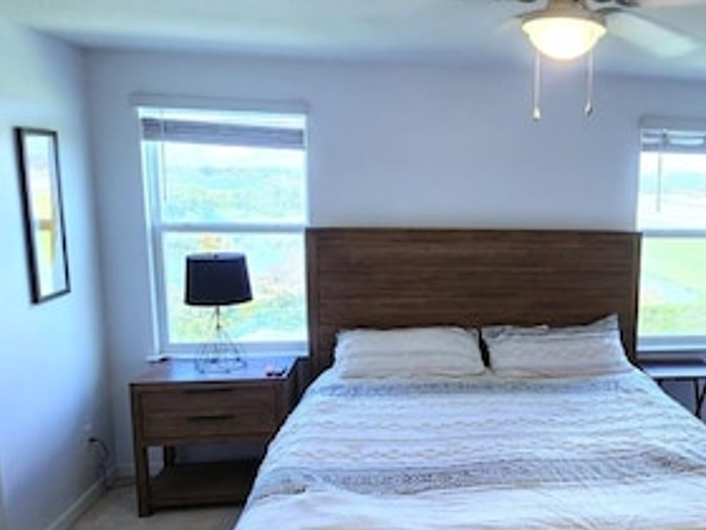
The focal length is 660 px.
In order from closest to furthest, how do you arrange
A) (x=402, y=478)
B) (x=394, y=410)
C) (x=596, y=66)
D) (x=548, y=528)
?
1. (x=548, y=528)
2. (x=402, y=478)
3. (x=394, y=410)
4. (x=596, y=66)

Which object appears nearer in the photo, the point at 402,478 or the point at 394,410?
the point at 402,478

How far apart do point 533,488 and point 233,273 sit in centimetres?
196

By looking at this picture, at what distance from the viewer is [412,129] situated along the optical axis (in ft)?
12.1

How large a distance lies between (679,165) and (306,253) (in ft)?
7.34

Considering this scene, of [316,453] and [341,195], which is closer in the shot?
[316,453]

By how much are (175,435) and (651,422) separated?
7.53 ft

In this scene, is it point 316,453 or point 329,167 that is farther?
point 329,167

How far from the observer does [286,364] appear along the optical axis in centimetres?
365

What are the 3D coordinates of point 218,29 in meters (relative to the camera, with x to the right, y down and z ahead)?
(-0.52, -0.98, 3.02)

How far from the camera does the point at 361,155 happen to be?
373 centimetres

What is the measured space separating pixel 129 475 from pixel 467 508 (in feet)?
8.61

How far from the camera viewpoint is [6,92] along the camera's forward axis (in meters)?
3.13

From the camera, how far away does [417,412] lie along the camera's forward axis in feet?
9.12

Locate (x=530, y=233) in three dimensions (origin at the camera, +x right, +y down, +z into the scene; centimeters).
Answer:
(102, -18, 363)

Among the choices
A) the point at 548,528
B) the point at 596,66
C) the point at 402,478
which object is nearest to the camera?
the point at 548,528

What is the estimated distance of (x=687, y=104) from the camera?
358 cm

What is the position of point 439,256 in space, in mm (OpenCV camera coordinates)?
(504, -46, 3668)

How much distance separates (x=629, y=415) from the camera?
2.59m

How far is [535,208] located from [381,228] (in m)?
0.89

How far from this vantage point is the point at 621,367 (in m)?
3.23

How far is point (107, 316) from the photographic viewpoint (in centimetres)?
397

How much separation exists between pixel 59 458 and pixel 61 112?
1.63 meters
